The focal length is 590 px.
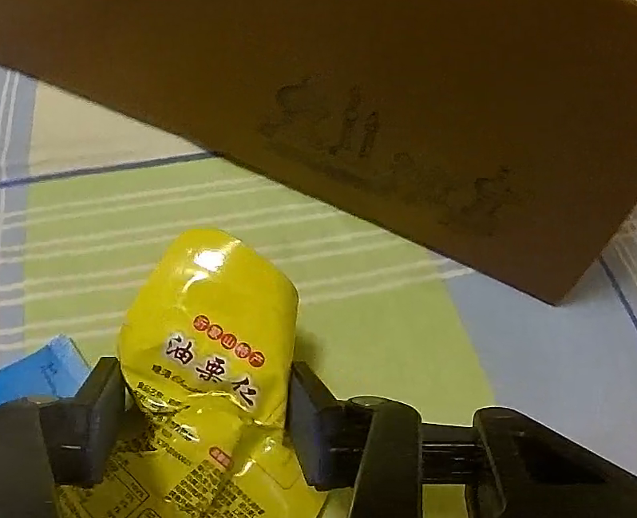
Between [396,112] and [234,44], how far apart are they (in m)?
0.059

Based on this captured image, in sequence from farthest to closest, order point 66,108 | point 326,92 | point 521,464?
point 66,108 > point 326,92 > point 521,464

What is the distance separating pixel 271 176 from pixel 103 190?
67 millimetres

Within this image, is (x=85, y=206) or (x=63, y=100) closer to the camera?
(x=85, y=206)

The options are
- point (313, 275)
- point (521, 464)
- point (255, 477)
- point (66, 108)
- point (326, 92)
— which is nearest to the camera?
point (521, 464)

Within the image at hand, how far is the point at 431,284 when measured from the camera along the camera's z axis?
0.216 meters

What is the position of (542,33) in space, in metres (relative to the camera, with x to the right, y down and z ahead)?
(0.061, -0.057, 0.141)

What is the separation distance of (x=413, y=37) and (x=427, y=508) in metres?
0.131

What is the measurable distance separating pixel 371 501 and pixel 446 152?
5.37 inches

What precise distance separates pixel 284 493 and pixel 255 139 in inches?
5.37

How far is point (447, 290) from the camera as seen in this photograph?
0.215 metres

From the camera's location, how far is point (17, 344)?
0.179 m

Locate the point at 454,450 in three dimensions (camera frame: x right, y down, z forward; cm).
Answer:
(2.3, 3.0, 9.1)

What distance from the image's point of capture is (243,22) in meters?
0.181

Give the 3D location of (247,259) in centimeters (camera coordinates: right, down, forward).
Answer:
(-1.7, 0.0, 14.0)

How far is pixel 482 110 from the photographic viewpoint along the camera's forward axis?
169mm

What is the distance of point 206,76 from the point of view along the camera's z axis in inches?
8.18

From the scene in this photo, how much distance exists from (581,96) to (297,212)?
0.116 metres

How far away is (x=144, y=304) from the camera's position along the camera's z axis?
0.136 m

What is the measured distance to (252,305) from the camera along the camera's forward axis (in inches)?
5.41

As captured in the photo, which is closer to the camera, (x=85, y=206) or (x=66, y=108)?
(x=85, y=206)

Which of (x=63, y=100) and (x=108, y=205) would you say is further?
(x=63, y=100)

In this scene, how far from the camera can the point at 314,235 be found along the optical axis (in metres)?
0.222
